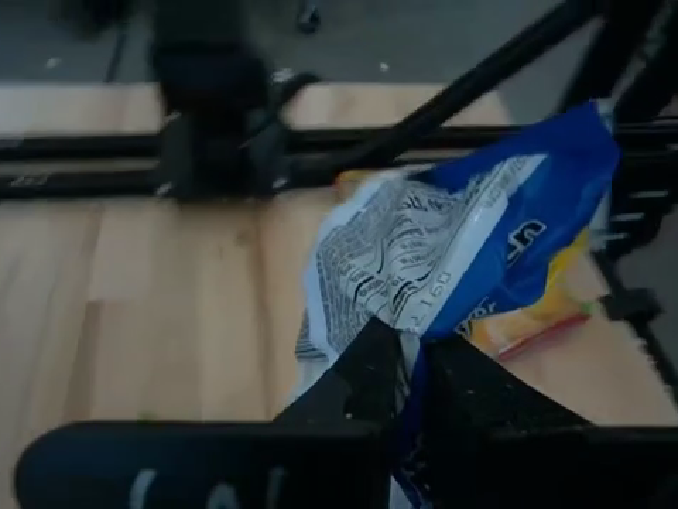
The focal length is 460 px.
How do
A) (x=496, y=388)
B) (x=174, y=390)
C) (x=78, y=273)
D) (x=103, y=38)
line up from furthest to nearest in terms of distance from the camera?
(x=103, y=38) → (x=78, y=273) → (x=174, y=390) → (x=496, y=388)

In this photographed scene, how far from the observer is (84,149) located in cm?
48.0

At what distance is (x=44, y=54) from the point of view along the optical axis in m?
2.337

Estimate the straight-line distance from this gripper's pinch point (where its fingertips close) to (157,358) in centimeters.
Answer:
30.9

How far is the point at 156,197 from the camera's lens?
0.471 metres

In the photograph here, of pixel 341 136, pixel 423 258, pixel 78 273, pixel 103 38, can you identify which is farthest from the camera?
pixel 103 38

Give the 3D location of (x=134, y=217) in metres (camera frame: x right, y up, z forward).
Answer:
(-0.197, 0.036, 0.454)

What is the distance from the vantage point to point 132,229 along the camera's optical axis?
0.444 meters

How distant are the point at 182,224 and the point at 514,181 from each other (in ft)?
1.311

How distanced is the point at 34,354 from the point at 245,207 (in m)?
0.216

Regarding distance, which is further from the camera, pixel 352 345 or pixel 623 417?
pixel 623 417

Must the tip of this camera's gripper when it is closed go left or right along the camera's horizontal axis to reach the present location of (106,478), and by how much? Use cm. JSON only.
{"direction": "left", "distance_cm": 3.4}

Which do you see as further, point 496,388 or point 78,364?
point 78,364

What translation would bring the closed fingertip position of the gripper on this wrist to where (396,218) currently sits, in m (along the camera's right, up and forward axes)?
(-0.002, 0.029, 0.005)

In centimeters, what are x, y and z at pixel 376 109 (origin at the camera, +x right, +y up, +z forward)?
(4.7, 18.1, 57.1)

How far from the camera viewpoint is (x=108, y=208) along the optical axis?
45.8cm

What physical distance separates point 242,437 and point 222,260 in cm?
40.6

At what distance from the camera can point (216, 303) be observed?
1.316 ft

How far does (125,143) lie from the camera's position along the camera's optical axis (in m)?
0.490

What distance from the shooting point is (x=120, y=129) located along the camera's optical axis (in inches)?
20.08

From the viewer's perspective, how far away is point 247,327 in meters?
0.388

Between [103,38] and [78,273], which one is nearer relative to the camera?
[78,273]

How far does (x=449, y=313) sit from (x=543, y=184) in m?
0.039

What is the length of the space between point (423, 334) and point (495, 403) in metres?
0.028

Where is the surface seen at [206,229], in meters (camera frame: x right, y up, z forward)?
(-0.127, 0.024, 0.450)

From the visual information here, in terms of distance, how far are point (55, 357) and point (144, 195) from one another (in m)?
0.178

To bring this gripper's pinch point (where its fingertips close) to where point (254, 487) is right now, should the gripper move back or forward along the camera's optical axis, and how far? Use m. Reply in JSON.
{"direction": "back", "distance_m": 0.073}
